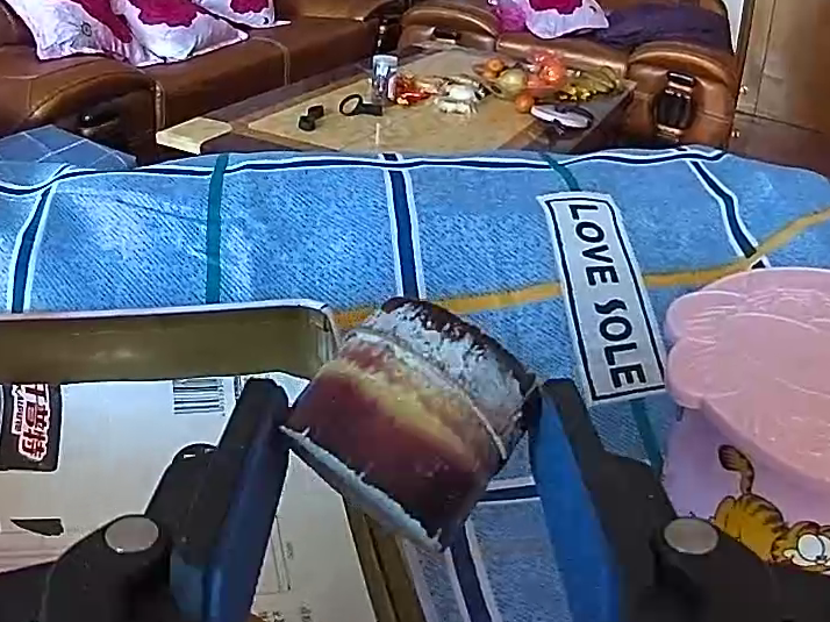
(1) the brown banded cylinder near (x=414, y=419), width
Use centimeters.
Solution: About 3.0 centimeters across.
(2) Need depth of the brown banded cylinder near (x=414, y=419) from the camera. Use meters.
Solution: Somewhere near 0.099 meters.
